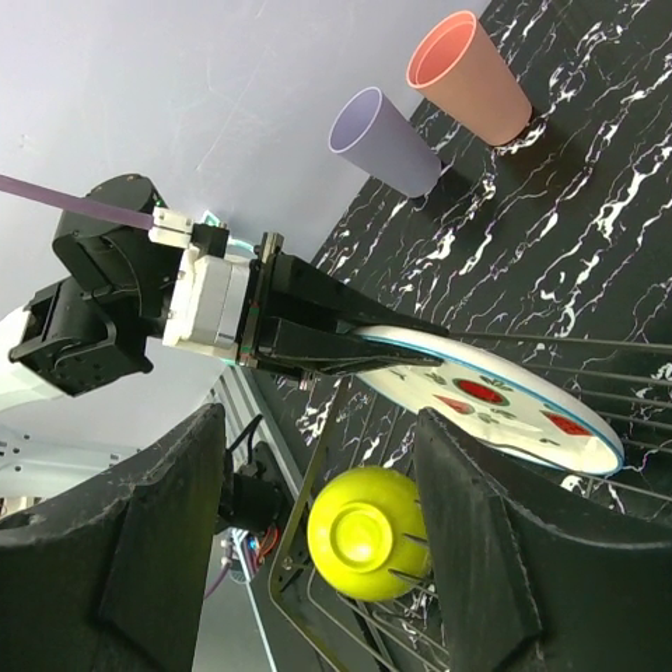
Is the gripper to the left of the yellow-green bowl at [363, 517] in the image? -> Yes
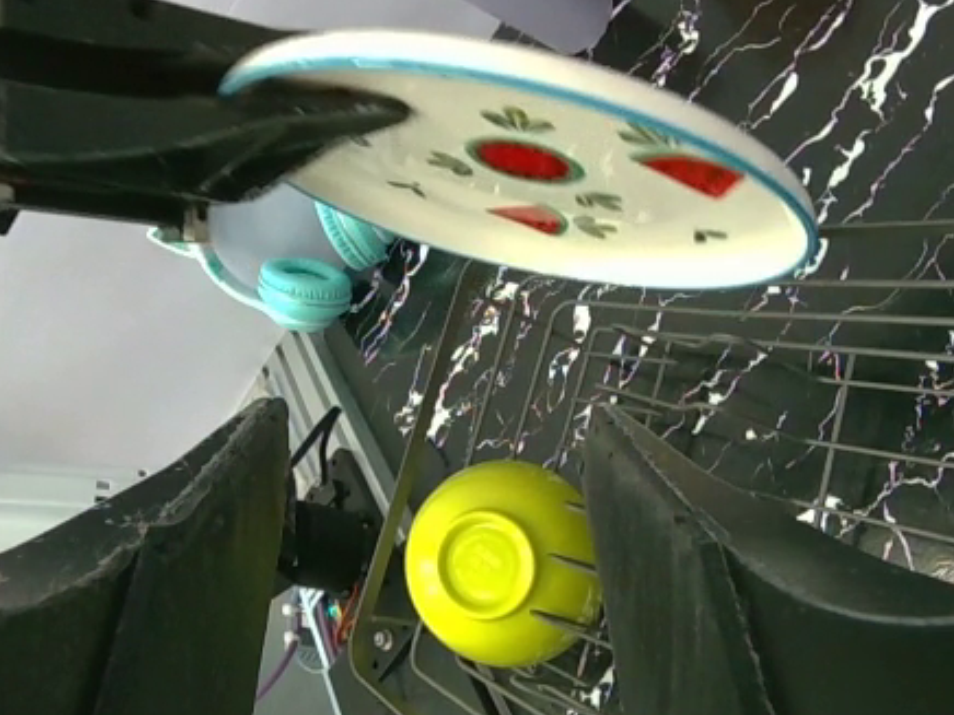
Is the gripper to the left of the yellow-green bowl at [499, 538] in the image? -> Yes
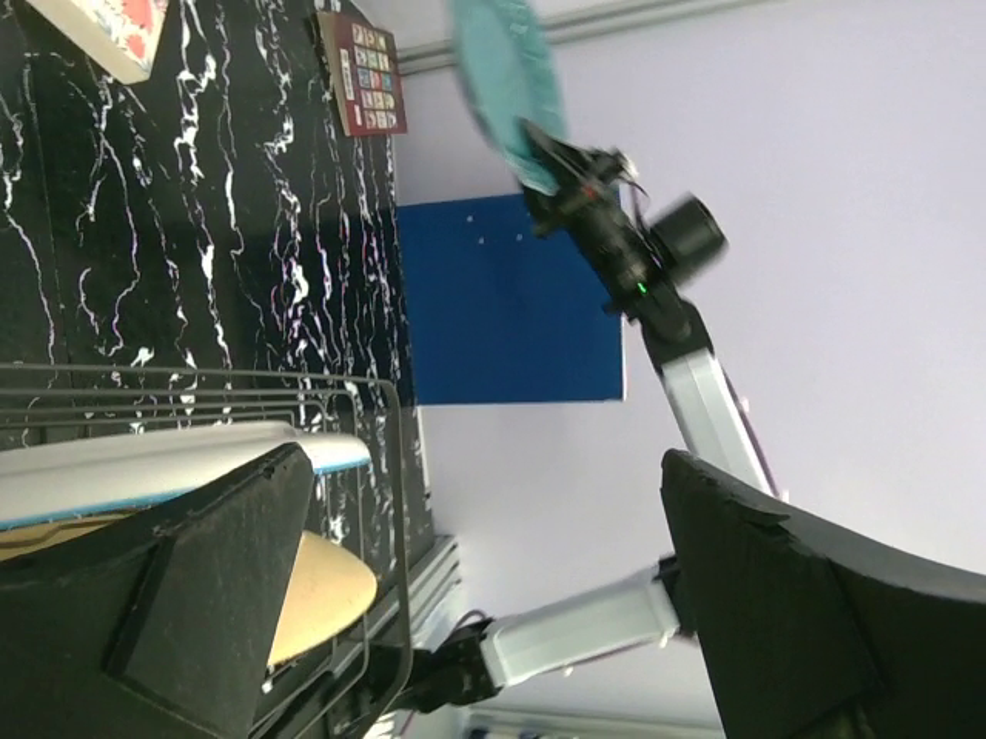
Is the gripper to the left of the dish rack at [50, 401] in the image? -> No
